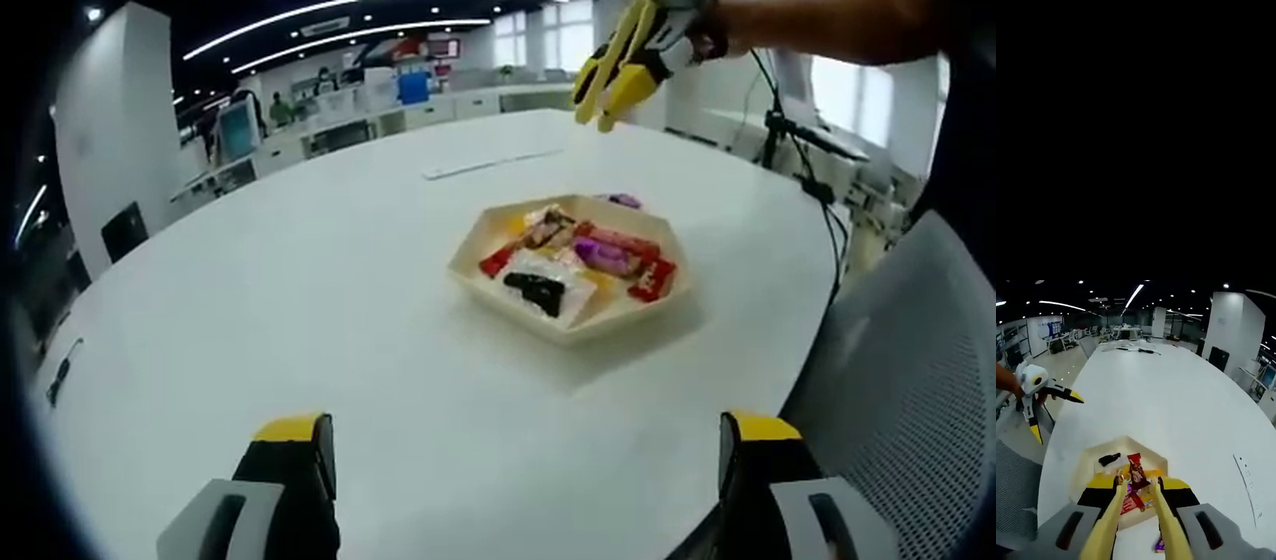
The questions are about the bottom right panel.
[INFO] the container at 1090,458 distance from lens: 273 millimeters
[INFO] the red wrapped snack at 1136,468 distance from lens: 251 millimeters
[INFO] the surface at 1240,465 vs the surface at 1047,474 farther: the surface at 1240,465
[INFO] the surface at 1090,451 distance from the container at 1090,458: 16 millimeters
